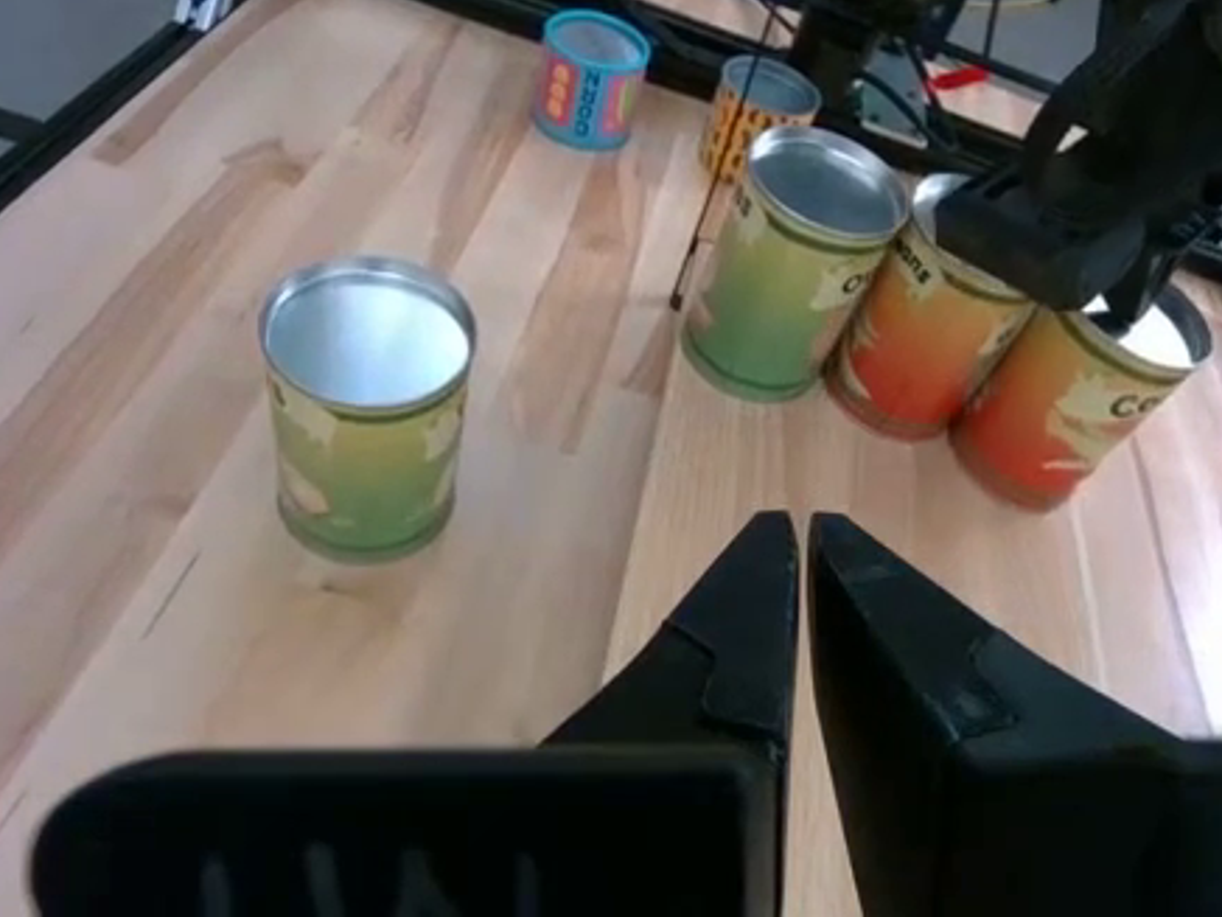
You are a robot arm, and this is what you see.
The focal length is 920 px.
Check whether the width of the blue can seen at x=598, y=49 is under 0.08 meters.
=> yep
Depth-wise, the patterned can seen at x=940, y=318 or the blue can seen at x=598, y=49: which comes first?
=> Should be the patterned can.
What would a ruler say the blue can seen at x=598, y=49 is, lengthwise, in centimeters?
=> Around 8.1 centimeters, longest side.
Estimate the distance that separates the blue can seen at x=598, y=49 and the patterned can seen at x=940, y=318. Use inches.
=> 11.5 inches or so.
